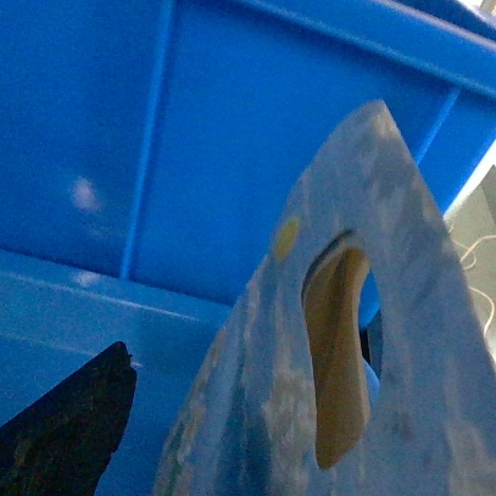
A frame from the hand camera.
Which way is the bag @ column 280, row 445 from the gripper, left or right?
From what I can see, left.

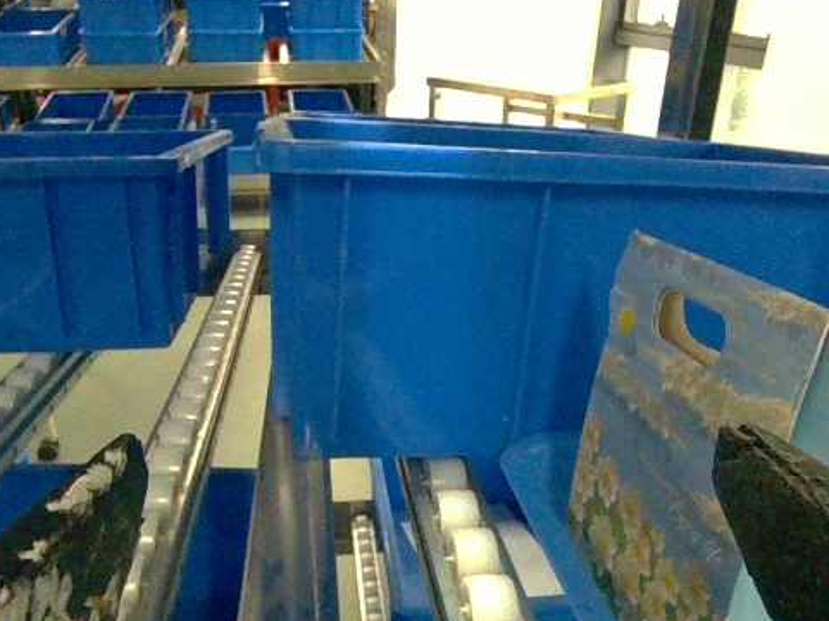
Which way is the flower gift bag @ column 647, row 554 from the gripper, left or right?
From what I can see, right.

